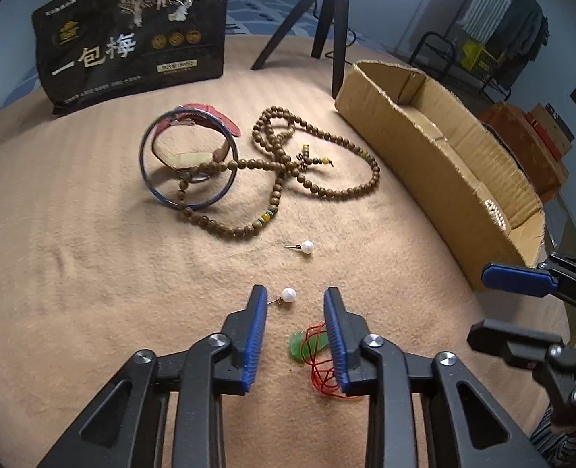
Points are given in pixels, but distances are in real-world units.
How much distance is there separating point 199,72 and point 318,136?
0.17 meters

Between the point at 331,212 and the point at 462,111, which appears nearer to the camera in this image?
the point at 331,212

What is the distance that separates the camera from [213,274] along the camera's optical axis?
15.0cm

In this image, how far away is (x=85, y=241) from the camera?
0.14m

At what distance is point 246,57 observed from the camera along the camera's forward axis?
0.29 m

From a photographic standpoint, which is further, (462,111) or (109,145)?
(462,111)

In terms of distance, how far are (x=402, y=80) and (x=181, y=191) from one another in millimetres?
314

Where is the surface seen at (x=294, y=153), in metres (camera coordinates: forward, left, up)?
(0.213, -0.005, 0.072)

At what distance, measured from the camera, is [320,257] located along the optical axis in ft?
0.56

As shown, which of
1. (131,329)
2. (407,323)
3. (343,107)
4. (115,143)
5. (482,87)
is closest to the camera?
(131,329)

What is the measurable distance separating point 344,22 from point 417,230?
26.0 cm

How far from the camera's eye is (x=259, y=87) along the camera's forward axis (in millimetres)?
258

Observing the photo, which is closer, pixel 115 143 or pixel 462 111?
pixel 115 143

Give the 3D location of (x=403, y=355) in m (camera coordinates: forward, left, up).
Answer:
(0.069, -0.038, -0.041)

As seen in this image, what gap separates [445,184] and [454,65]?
200.2cm

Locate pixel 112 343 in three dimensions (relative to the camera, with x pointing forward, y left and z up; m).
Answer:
(0.113, 0.108, -0.067)

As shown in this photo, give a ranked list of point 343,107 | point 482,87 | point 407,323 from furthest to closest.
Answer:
point 482,87 → point 343,107 → point 407,323

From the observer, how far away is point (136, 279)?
0.447ft

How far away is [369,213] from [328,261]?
60 millimetres

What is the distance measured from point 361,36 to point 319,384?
0.81 m

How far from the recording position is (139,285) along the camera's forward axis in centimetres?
13.5

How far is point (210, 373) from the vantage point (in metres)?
0.06

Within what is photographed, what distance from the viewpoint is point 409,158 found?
0.643ft
